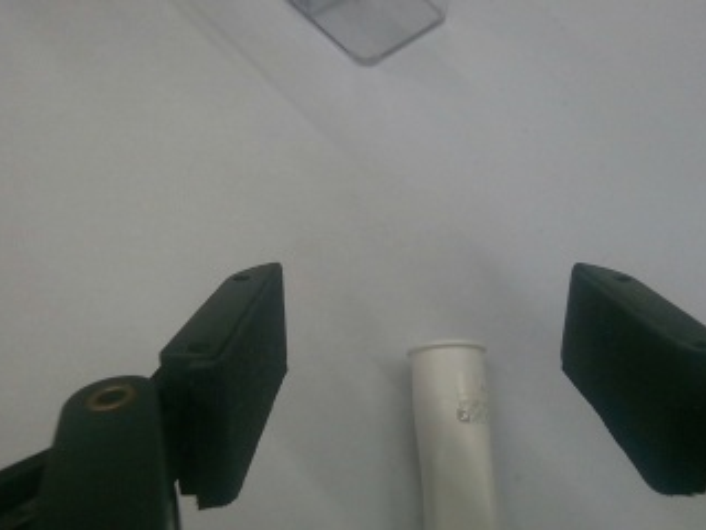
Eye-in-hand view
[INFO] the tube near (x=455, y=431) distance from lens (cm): 14.1
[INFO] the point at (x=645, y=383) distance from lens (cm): 7.5
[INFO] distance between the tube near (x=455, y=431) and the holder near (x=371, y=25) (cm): 20.0
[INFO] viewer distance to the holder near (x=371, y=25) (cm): 24.2
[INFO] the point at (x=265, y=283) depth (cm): 9.2
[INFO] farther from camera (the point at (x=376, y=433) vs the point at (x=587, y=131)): point at (x=587, y=131)
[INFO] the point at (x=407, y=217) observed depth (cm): 19.7
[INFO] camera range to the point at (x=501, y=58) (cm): 23.6
